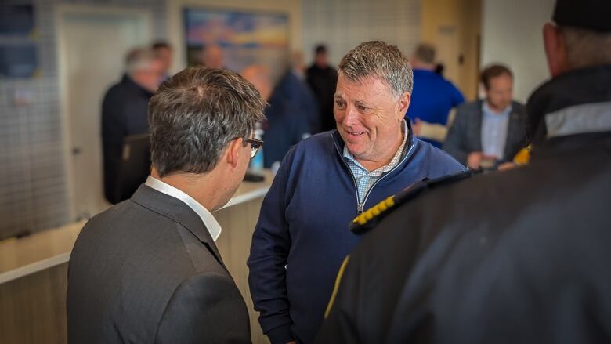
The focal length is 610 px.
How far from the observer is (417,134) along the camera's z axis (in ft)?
12.3

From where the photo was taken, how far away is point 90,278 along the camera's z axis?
3.83 feet

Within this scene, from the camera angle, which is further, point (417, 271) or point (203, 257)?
point (203, 257)

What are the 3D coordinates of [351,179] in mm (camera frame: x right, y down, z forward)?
(123, 21, 1651)

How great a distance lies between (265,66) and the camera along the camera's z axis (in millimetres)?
7152

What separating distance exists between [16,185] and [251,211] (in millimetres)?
2708

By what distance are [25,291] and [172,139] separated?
1221mm

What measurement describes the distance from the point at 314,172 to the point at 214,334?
0.68m

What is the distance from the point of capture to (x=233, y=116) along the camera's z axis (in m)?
1.27

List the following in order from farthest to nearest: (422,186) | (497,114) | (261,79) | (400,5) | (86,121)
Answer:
1. (400,5)
2. (86,121)
3. (261,79)
4. (497,114)
5. (422,186)

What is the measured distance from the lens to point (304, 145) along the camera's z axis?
174 cm

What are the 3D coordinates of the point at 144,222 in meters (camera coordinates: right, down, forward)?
(-0.31, 0.10, 1.18)

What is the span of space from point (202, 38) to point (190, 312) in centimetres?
567

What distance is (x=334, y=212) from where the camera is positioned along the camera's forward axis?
1631 mm

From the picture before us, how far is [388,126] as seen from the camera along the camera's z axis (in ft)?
5.51

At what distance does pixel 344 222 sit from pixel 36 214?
165 inches

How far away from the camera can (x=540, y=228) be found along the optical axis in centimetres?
70

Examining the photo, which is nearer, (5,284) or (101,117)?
(5,284)

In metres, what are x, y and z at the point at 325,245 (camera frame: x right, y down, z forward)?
(0.05, 0.20, 1.63)

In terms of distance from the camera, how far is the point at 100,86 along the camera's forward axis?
5.51 m

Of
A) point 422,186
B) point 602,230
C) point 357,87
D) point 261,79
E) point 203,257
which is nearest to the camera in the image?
point 602,230

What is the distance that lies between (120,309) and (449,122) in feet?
10.7

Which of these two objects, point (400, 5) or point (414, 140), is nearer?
point (414, 140)
